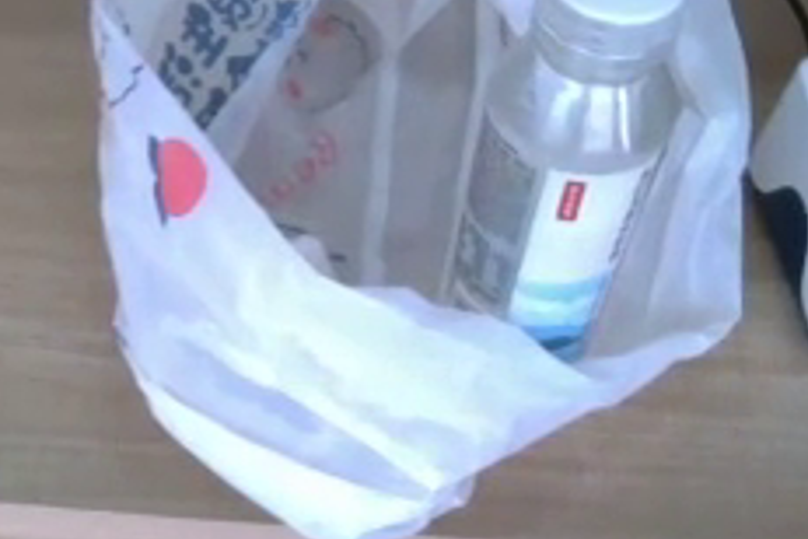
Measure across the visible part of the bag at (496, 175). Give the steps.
Actual span ≈ 25.8 cm
Endpoints: (104, 196), (743, 162)
Span in pixels = √((743 - 104)² + (196 - 162)²) = 640 px
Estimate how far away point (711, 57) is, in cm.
48.4
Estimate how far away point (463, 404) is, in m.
0.389
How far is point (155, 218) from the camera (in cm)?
40.1
